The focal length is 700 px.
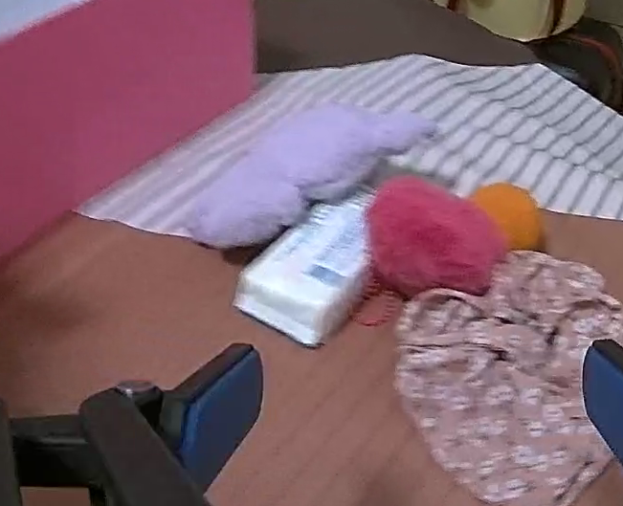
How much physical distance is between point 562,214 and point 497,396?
0.150 meters

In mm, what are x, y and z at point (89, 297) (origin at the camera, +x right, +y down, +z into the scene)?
(-101, 21, 314)

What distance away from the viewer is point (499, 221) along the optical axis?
0.304 m

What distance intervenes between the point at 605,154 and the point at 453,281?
0.790ft

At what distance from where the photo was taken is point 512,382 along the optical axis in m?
0.240

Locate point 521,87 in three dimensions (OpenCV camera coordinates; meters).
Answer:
(0.149, -0.119, 0.488)

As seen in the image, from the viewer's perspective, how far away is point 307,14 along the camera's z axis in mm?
552

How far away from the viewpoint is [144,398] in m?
0.104

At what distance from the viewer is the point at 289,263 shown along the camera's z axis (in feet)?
0.991

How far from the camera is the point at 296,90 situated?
44.8cm

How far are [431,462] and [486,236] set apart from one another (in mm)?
90

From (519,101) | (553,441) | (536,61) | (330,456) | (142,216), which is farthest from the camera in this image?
(536,61)

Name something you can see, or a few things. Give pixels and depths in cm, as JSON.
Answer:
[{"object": "white tissue pack", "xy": [306, 276], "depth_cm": 29.5}, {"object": "floral cloth", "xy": [507, 401], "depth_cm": 23.7}, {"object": "purple plush", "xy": [306, 170], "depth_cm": 31.8}, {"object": "pink box", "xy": [48, 132], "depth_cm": 32.9}]

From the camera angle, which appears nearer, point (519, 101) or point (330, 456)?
point (330, 456)

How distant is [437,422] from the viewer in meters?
0.250

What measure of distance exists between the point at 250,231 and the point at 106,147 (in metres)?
0.108

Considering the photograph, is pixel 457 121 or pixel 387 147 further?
pixel 457 121

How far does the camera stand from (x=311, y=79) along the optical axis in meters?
0.458
